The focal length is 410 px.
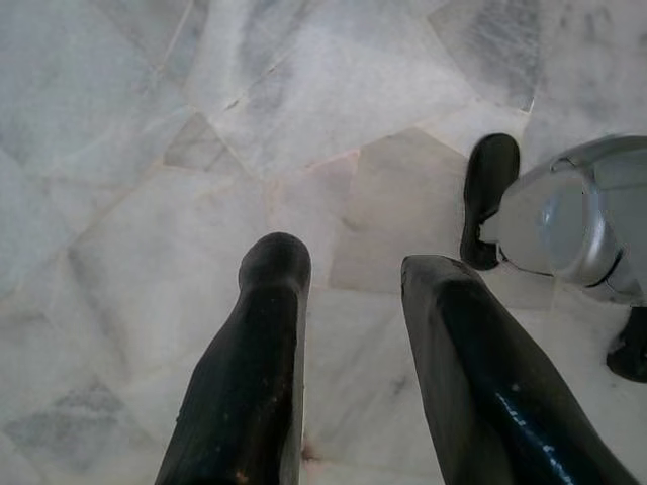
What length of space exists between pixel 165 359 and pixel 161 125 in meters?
0.379

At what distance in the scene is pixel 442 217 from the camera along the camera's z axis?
0.594 metres

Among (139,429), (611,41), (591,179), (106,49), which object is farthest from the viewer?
(139,429)

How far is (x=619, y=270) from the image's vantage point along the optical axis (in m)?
0.220

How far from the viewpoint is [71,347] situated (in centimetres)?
70.4

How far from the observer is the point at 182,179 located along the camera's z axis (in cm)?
63.8

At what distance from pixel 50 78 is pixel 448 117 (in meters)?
0.612

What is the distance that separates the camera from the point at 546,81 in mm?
555

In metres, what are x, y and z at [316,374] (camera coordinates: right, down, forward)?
(-0.010, 0.209, 0.640)

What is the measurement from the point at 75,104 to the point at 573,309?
81.9 cm

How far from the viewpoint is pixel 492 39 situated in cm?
55.5

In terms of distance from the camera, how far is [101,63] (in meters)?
0.621

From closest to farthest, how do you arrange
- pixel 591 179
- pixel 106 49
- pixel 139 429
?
pixel 591 179 < pixel 106 49 < pixel 139 429

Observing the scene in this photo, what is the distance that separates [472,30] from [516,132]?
15.2cm

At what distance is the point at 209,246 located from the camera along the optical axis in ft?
2.123

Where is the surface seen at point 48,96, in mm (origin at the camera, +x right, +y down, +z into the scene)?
(-435, -228, 645)

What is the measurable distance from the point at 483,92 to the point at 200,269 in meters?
0.497

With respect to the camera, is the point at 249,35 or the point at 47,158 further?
the point at 47,158

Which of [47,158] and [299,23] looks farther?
[47,158]

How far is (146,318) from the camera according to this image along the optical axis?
2.230 feet

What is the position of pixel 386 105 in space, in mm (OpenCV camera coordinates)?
(90, -193, 584)

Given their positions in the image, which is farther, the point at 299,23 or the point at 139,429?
the point at 139,429

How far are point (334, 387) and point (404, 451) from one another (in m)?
0.153
